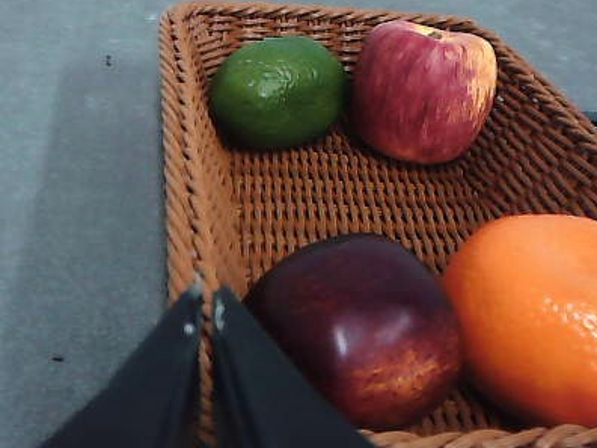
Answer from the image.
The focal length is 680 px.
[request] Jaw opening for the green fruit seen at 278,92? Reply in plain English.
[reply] Somewhere near 0.070 metres.
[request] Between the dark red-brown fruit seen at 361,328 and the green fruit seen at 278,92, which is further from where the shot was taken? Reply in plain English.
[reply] The green fruit is further away.
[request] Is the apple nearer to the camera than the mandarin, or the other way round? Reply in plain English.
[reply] the mandarin
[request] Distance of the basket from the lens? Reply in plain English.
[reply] The camera is 0.343 metres from the basket.
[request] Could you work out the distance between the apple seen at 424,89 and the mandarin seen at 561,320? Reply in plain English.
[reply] Looks like 0.148 metres.
